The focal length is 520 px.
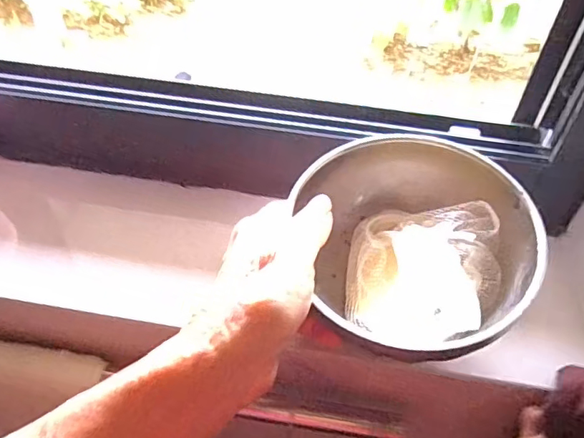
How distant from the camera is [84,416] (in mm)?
200

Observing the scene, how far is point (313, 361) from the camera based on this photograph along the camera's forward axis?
327 millimetres

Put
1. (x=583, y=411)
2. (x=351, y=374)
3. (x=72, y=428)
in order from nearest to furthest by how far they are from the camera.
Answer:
(x=72, y=428)
(x=583, y=411)
(x=351, y=374)

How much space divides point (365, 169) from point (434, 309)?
96mm

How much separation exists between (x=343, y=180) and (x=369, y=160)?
0.066 ft

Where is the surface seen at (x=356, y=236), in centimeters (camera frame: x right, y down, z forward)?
(3.9, 1.1, 31.3)

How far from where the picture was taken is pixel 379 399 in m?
0.335

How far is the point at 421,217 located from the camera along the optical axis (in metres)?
0.302

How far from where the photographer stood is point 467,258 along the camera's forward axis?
11.40 inches

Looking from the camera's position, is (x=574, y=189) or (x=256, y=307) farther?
(x=574, y=189)

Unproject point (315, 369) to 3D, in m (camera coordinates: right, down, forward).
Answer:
(0.015, 0.096, 0.328)

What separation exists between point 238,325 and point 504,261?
0.166 meters

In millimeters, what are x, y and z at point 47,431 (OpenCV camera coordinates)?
(-94, 81, 198)

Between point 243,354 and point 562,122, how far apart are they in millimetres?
277

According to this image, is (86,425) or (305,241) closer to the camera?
(86,425)

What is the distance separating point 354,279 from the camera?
299 millimetres

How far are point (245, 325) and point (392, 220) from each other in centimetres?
13.8

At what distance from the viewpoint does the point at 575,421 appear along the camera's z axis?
0.855ft

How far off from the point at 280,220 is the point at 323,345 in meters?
0.096

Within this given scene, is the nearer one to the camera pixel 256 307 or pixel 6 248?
pixel 256 307

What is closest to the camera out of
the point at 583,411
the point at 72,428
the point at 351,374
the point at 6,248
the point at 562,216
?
the point at 72,428

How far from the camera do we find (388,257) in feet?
0.971

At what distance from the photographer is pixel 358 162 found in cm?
31.4
